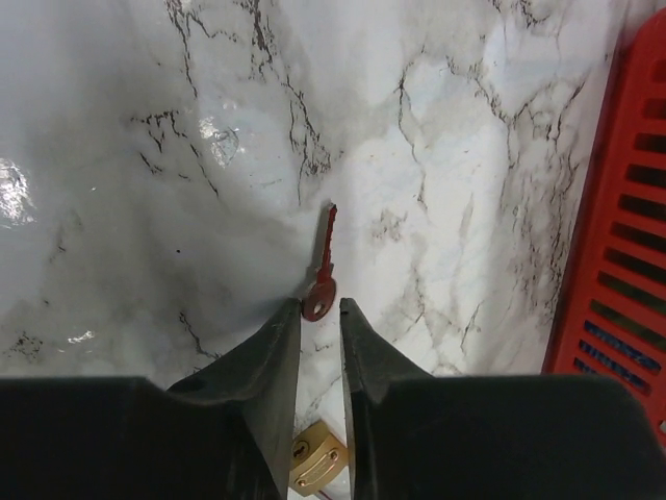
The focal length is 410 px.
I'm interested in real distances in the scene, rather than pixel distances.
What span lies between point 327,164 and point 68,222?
7.7 centimetres

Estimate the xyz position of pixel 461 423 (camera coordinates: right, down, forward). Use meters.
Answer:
(0.010, 0.013, 0.032)

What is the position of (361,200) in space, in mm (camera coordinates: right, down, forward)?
(9, -19, 148)

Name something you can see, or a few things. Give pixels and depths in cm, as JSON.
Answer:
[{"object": "red key", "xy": [324, 269], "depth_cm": 15.1}]

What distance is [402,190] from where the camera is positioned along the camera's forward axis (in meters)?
0.155

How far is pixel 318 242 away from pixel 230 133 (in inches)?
1.93

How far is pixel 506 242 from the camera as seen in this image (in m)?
0.199

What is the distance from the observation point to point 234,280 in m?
0.137

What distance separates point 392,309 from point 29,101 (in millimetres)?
142

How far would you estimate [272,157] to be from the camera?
12.6cm

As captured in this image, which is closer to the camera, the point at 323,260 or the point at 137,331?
the point at 137,331

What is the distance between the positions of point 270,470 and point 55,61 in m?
0.100

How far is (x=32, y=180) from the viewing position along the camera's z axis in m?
0.099

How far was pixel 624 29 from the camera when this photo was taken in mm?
178

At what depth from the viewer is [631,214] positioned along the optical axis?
0.188m

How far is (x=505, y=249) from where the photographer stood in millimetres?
201

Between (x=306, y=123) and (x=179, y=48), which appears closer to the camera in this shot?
(x=179, y=48)

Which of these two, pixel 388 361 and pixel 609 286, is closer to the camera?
pixel 388 361
